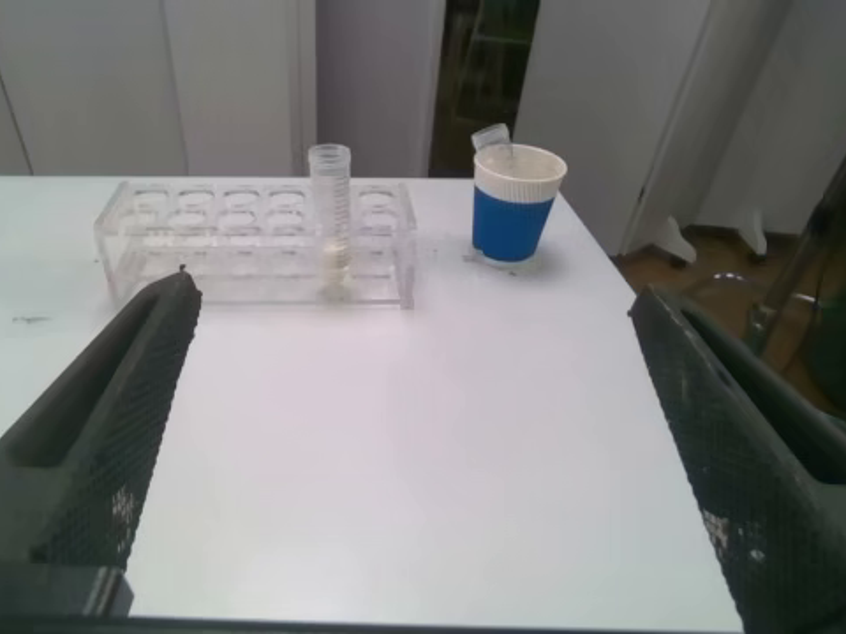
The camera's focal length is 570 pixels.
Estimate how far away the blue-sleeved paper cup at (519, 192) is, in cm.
50.2
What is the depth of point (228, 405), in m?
0.380
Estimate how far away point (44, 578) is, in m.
0.063
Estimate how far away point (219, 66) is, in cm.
117.9
